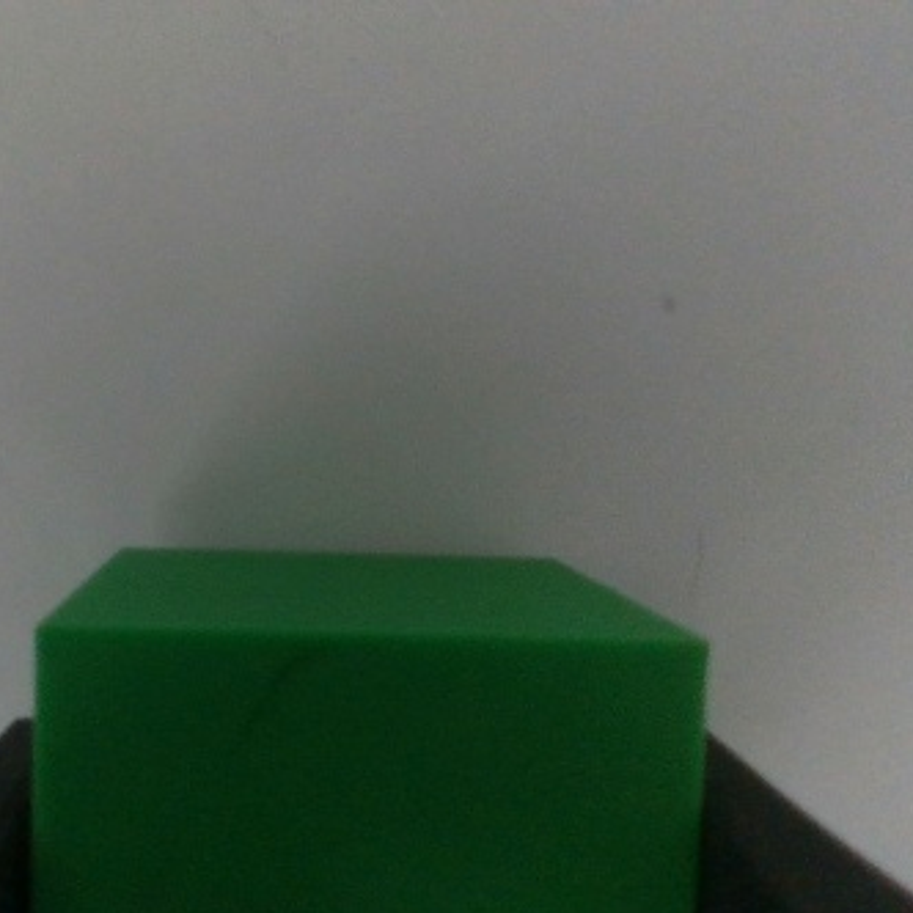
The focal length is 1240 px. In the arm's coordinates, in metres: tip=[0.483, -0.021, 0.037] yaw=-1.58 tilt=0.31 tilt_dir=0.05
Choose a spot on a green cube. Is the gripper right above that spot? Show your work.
Green cube: at (369, 743)
Where the gripper would land: (345, 824)
Error right in the picture ≈ 0.001 m
Error up in the picture ≈ 0.013 m
Picture right, in the arm's axes = (cos(yaw), sin(yaw)) = (cos(-1.58), sin(-1.58)) = (-0.009, -1.000)
Picture up, in the arm's axes = (-sin(yaw), cos(yaw)) = (1.000, -0.009)
Move = error right × picture right + error up × picture up = 0.001 × (-0.009, -1.000) + 0.013 × (1.000, -0.009) = (0.013, -0.001) m
Target = tip + move = (0.483, -0.021) + (0.013, -0.001) = (0.496, -0.022) m
Length of the move = √(0.013² + (-0.001)²) = 0.013 m
Lined up (within 0.02 m)? 0.013 < 0.02, so yes
